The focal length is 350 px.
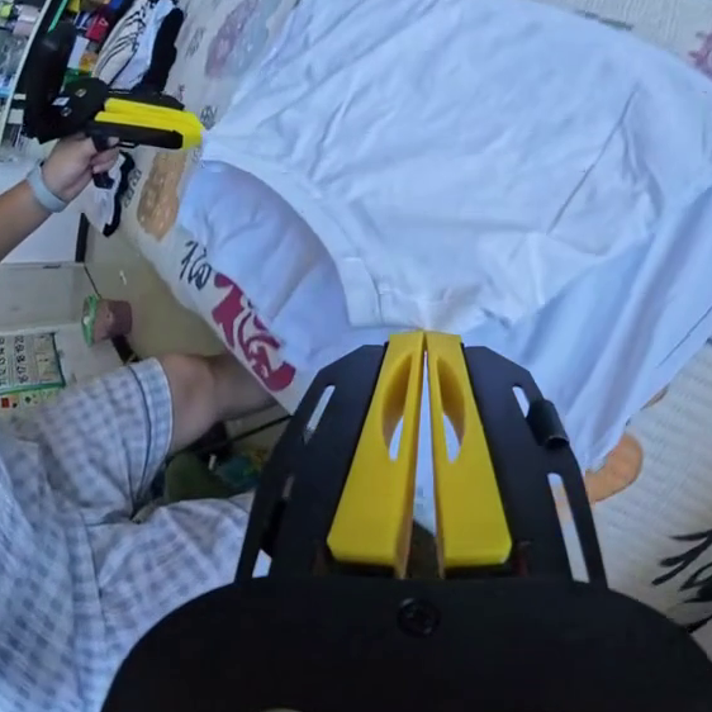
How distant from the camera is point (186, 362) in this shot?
54.2 cm

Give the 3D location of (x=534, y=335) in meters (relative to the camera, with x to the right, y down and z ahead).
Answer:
(0.121, -0.014, 0.222)

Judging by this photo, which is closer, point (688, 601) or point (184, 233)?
point (688, 601)

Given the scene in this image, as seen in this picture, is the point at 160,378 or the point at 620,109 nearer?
the point at 620,109

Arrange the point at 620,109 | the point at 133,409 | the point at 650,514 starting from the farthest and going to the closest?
the point at 133,409 > the point at 650,514 > the point at 620,109

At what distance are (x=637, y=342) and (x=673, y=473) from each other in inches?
4.06

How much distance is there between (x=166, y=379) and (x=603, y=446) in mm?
527

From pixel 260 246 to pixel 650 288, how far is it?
37.1cm

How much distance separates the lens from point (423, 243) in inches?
10.01

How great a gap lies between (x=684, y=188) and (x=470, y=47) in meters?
0.203

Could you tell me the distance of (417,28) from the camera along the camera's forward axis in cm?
23.4

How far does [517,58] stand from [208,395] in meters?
0.566

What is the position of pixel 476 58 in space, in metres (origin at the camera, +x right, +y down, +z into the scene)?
(0.086, -0.240, 0.213)

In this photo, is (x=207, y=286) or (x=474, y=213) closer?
(x=474, y=213)

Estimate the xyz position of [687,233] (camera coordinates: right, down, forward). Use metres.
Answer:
(0.210, -0.079, 0.153)

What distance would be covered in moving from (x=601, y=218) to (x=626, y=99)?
96 mm

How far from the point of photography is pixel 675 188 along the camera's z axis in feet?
0.494

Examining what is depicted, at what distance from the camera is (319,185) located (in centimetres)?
30.4

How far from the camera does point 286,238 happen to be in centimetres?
35.7

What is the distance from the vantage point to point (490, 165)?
0.734 ft

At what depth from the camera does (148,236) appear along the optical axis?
557 millimetres

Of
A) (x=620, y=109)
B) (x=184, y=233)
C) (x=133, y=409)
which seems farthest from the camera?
(x=184, y=233)

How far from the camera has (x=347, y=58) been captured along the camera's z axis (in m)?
0.277
